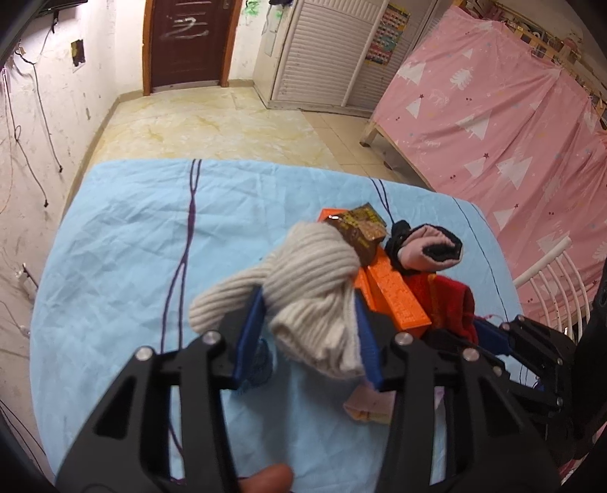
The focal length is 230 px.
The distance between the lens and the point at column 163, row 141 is 50 in.
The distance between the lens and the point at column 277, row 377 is 5 in.
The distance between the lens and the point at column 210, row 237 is 7 in.
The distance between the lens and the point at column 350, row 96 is 80 in.
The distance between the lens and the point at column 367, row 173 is 64 in.
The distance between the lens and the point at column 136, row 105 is 57 in.
